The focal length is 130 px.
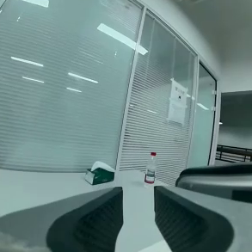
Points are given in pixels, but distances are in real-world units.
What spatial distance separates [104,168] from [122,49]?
0.914 m

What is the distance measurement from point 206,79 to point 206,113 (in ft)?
1.964

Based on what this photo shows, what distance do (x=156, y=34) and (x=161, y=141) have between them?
113.1cm

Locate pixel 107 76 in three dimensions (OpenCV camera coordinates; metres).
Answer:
(-0.143, -0.368, 0.919)

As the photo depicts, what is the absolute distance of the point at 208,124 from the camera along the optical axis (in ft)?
6.478

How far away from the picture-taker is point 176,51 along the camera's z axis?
136.3 centimetres

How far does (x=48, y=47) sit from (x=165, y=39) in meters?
1.194

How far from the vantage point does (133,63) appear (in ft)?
3.375

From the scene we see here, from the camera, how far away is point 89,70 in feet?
2.775

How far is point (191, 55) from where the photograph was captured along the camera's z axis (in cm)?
156.1

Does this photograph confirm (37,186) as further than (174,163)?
No

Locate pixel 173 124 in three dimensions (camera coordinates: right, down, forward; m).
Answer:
(0.519, -0.017, 1.368)

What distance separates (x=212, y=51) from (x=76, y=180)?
291.9 cm

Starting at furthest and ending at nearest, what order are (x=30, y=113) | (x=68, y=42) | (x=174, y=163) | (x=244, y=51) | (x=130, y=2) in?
1. (x=244, y=51)
2. (x=174, y=163)
3. (x=130, y=2)
4. (x=68, y=42)
5. (x=30, y=113)

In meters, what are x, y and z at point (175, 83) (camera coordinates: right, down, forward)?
(0.563, -0.479, 1.364)

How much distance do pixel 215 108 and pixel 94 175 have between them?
2.404 meters

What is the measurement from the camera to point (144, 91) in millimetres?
1114

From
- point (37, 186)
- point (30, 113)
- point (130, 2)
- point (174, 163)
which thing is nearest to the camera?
point (37, 186)

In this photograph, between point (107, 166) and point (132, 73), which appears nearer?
point (107, 166)

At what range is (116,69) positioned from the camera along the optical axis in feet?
3.141

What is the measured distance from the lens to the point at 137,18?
102.6cm

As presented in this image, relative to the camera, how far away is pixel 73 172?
823mm

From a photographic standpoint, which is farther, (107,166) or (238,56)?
(238,56)
